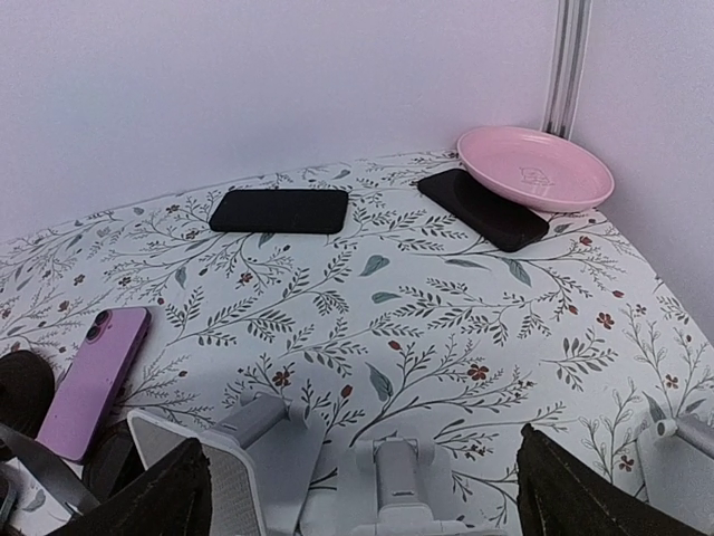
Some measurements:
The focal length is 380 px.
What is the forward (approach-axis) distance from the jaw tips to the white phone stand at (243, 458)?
about 0.020m

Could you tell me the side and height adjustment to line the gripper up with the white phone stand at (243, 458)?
0.043m left / 0.029m down

